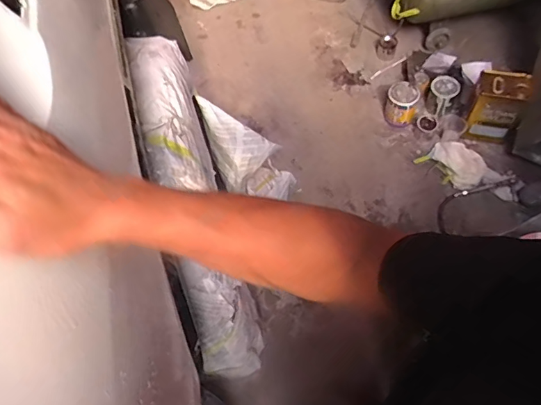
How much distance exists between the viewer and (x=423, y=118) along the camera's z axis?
180.0cm

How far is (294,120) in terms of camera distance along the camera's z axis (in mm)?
1875

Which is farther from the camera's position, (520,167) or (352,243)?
(520,167)

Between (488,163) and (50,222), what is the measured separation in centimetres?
176.5

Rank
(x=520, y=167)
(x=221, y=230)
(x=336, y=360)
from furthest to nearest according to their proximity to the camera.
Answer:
(x=520, y=167), (x=336, y=360), (x=221, y=230)

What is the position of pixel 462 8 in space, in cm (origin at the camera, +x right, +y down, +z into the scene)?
(85.6, -86.6, 205.9)

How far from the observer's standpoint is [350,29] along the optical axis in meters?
2.135

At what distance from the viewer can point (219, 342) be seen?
97.4 cm

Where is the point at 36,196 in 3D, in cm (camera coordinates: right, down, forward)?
(-14.3, -0.3, 28.0)

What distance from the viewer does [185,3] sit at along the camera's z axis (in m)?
2.252

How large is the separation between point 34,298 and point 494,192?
5.575 feet

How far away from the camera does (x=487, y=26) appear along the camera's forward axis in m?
2.234

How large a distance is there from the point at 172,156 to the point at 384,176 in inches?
43.03

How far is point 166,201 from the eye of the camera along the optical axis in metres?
0.338

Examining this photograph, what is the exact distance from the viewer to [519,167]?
1.727m

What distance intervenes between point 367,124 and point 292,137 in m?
0.325

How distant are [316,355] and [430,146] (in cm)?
97.5

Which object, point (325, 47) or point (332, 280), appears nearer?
point (332, 280)

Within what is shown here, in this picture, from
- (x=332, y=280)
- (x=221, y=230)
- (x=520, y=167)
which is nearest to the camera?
(x=221, y=230)

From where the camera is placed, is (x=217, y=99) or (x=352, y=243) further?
(x=217, y=99)

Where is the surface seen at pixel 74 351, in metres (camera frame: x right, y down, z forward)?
(-0.142, 0.108, 0.331)

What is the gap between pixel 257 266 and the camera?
0.373 meters

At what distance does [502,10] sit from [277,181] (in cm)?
132.3
